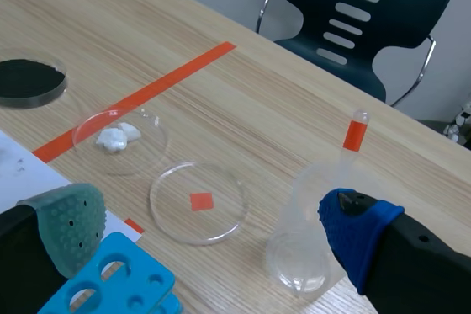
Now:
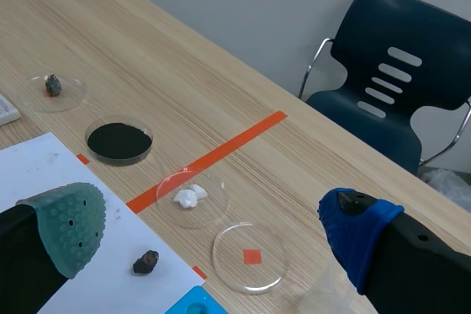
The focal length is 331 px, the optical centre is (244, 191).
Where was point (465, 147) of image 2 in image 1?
[427, 94]
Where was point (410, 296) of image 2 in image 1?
on the gripper
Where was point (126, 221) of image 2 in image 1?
[32, 172]
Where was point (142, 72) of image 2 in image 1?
[52, 3]
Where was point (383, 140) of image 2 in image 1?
hidden
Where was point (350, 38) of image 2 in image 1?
out of view
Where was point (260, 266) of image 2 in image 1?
[212, 211]
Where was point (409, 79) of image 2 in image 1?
[368, 18]
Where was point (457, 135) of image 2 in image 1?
[420, 74]
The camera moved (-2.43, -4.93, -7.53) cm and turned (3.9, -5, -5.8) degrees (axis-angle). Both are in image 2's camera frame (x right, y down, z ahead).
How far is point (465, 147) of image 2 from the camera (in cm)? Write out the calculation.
Same point in image 1: (427, 94)
Lens distortion: small
Without the rotation = (427, 94) rotated by (-3.9, 5, 5.8) degrees = (472, 134)
Shift in y = 134 - 147 = -13 px
Pixels from centre = 134 - 191 = -57 px
Depth = (focal length * move down - pixels from centre * move ahead) / shift = (331 * (-4.93) - (-57) * (-7.53)) / (-13) = (-1631.83 - 429.21) / (-13) = -2061.04 / (-13) = 158.5 cm
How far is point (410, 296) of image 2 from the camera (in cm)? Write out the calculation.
Same point in image 1: it moves with the camera, so can't triangulate
Depth by eye: about 8.2 cm
